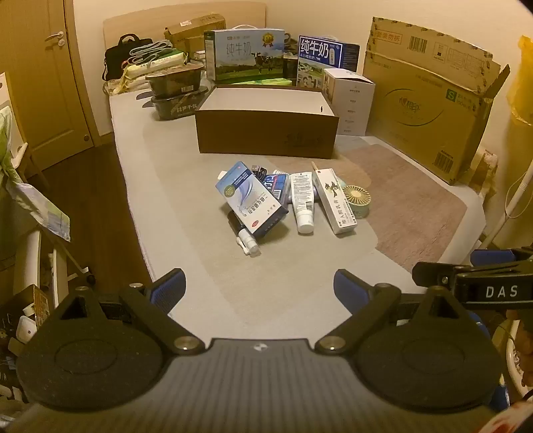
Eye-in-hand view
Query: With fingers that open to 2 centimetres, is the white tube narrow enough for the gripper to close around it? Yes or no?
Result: no
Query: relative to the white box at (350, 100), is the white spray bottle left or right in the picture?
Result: left
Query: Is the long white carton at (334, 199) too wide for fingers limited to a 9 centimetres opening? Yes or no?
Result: no
